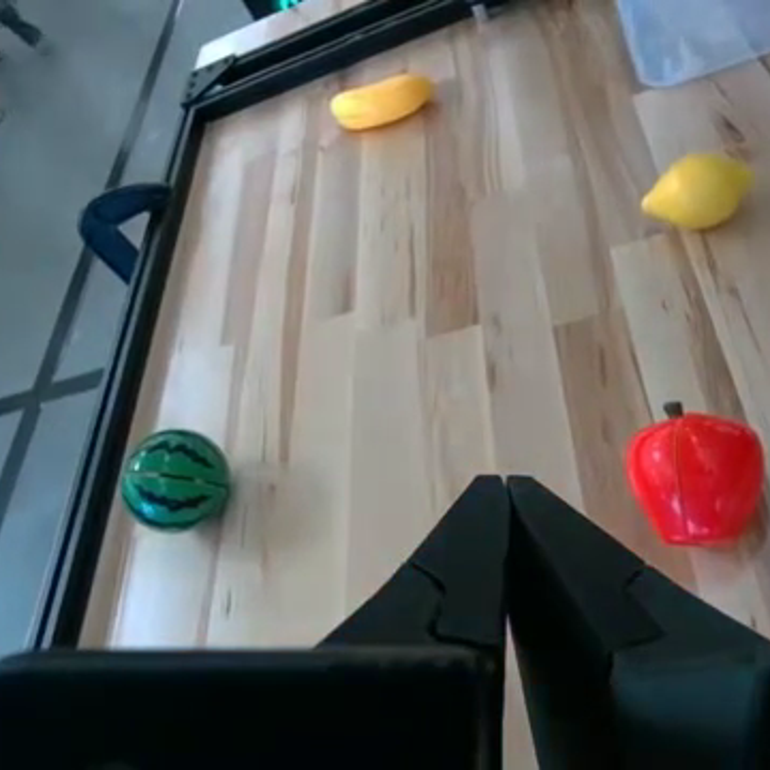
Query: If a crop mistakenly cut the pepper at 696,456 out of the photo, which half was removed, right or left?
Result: Right
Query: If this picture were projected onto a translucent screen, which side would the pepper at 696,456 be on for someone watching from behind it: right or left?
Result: Left
